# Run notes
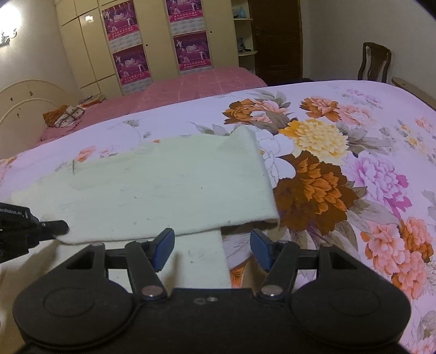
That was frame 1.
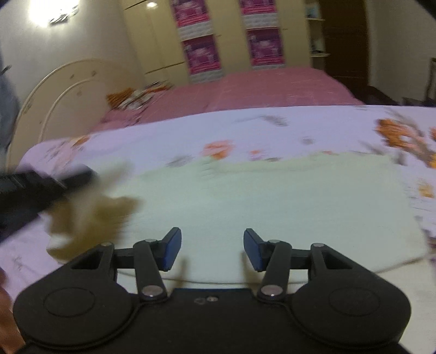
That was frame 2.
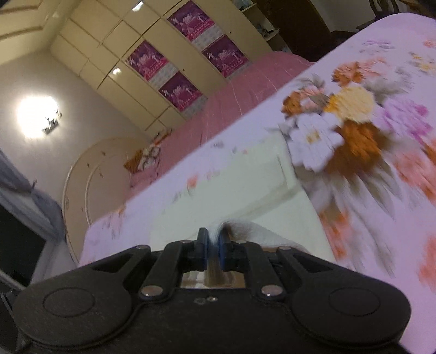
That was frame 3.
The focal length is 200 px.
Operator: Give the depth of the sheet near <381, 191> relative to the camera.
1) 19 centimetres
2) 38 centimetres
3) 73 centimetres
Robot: 1
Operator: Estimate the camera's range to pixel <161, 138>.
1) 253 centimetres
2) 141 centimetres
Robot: 1
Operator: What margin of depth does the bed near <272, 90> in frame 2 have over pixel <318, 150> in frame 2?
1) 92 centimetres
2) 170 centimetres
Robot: 1
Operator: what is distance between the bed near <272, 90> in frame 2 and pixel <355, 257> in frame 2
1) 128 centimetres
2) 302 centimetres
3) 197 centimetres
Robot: 1
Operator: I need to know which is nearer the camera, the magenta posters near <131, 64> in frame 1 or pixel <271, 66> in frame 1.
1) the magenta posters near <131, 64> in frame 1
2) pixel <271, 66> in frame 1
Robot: 1
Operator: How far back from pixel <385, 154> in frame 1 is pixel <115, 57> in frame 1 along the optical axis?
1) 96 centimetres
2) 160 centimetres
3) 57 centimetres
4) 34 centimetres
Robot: 2
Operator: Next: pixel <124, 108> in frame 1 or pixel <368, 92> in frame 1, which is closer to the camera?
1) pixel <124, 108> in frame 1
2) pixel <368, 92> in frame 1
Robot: 2
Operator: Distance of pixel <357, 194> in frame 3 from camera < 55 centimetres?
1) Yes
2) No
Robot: 1
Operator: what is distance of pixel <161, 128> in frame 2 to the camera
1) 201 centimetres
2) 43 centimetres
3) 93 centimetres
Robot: 2
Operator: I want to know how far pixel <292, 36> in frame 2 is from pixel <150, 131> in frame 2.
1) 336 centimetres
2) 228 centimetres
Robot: 2
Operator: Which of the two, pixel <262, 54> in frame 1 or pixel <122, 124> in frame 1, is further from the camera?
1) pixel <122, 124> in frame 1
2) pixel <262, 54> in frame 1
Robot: 2
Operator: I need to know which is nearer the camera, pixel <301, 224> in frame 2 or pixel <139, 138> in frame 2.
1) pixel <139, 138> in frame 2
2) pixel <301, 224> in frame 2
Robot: 2
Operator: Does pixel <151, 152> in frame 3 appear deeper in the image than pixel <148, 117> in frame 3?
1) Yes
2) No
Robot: 2
